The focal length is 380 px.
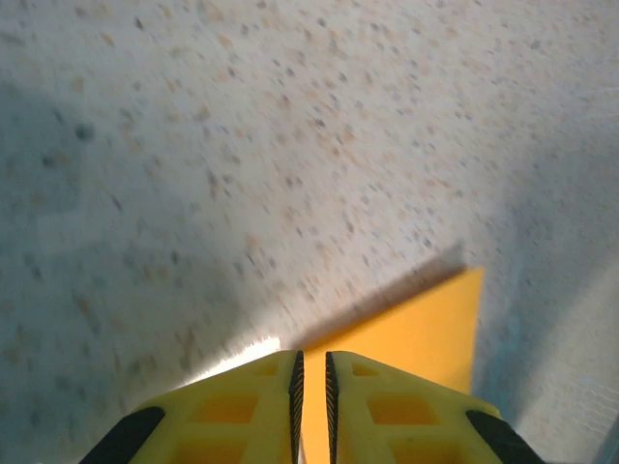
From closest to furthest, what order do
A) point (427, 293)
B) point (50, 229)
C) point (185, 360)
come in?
point (50, 229), point (185, 360), point (427, 293)

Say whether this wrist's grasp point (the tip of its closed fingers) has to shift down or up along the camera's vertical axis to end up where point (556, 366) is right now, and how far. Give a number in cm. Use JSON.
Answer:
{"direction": "down", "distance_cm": 6.8}

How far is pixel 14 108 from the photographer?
0.07 m

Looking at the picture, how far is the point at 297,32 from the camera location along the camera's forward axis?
9.9cm

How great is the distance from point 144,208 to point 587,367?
1.343 ft

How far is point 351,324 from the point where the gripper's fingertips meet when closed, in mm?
38

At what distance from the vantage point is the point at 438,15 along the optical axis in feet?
0.44

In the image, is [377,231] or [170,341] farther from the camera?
[377,231]

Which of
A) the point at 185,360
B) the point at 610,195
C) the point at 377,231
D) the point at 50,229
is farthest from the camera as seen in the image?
the point at 610,195

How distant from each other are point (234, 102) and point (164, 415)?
0.07 meters

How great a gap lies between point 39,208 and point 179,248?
1.12 inches

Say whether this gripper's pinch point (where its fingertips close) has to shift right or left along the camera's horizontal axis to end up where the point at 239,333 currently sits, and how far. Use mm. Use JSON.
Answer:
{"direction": "left", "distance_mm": 20}

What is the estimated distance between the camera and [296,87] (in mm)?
101

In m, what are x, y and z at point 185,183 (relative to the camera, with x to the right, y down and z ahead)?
(-0.028, -0.011, 0.086)

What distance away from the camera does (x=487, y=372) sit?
0.676 feet

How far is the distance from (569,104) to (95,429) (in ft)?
0.90

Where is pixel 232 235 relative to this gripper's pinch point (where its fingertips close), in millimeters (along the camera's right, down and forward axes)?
(-21, -33, 3)

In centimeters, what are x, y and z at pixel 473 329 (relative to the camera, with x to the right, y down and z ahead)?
(8.1, 4.8, 18.4)

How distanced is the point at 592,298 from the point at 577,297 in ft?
0.14

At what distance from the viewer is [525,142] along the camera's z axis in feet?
0.63

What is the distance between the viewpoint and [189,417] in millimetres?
62

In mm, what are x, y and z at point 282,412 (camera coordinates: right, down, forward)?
(-4, 31, 63)

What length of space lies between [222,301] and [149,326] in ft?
0.06

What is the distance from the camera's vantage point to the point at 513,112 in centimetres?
17.9

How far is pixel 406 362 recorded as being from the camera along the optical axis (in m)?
0.15

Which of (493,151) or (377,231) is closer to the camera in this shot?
(377,231)
